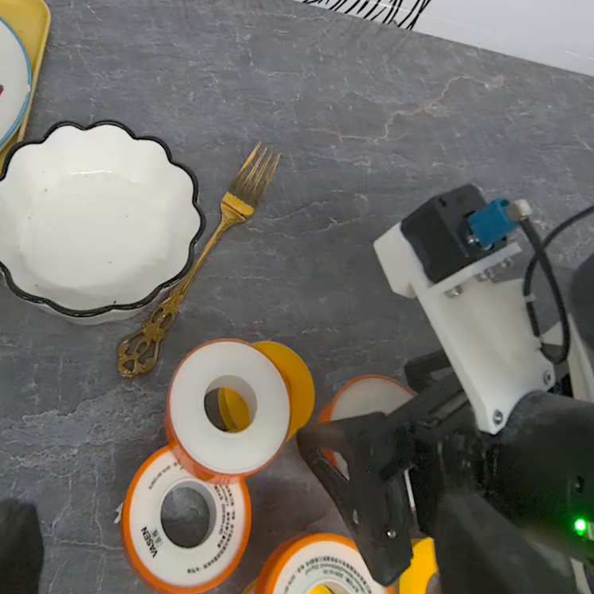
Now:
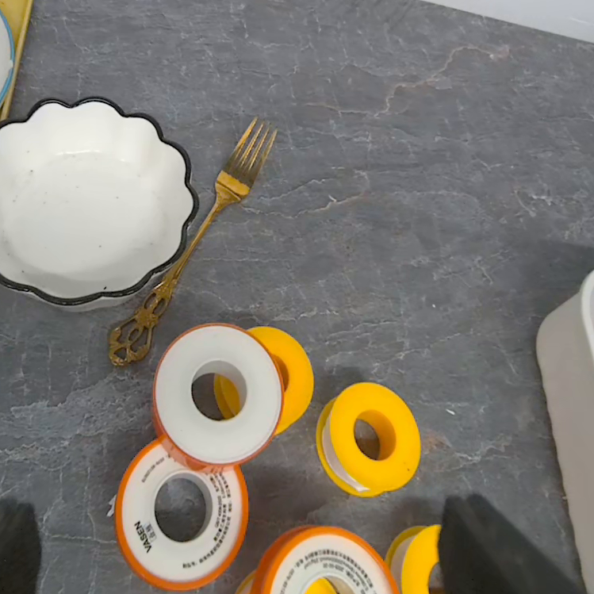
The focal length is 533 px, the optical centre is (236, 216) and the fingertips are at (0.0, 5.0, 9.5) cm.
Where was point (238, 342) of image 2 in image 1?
[248, 357]
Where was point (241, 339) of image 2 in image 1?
[251, 354]
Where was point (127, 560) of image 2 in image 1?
[133, 565]
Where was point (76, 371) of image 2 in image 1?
[86, 382]
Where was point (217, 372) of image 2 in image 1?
[227, 386]
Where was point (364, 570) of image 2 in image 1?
[363, 577]
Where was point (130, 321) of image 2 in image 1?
[138, 334]
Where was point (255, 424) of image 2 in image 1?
[264, 436]
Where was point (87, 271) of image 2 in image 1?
[98, 286]
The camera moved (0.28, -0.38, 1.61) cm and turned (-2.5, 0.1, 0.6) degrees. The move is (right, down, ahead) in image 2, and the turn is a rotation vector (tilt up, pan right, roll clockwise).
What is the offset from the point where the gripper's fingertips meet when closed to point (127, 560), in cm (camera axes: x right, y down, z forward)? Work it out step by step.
In image 1: (133, 565)
Lens distortion: small
Without the rotation = (133, 565) rotated by (2.5, -0.1, -0.6) degrees = (138, 534)
Shift in y = 534 - 560 = -26 px
Pixels from centre = 534 - 216 = 318 px
Depth = (focal length * move down - pixels from centre * move ahead) / shift = (533 * (-0.38) - 318 * 1.61) / (-26) = (-202.54 - 511.98) / (-26) = -714.52 / (-26) = 27.5 cm
Right of the camera ≈ -5.7 cm
Down from the camera ≈ 16.6 cm
Offset = (right, down, depth) - fingertips = (-5.7, 16.6, 27.5) - (0.0, 5.0, 9.5) = (-5.7, 11.6, 18.0) cm
If I closed now, would that point be between the fingertips? no
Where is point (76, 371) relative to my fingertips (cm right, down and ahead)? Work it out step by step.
In image 1: (86, 382)
Lens distortion: small
Without the rotation = (86, 382) rotated by (2.5, -0.1, -0.6) degrees = (88, 358)
Shift in y = 358 - 371 = -13 px
Pixels from centre = 358 - 216 = 142 px
Depth = (focal length * move down - pixels from centre * move ahead) / shift = (533 * (-0.38) - 142 * 1.61) / (-13) = (-202.54 - 228.62) / (-13) = -431.16 / (-13) = 33.2 cm
Right of the camera ≈ -10.0 cm
Down from the camera ≈ 9.0 cm
Offset = (right, down, depth) - fingertips = (-10.0, 9.0, 33.2) - (0.0, 5.0, 9.5) = (-10.0, 4.0, 23.7) cm
If I closed now, would that point be between the fingertips? no
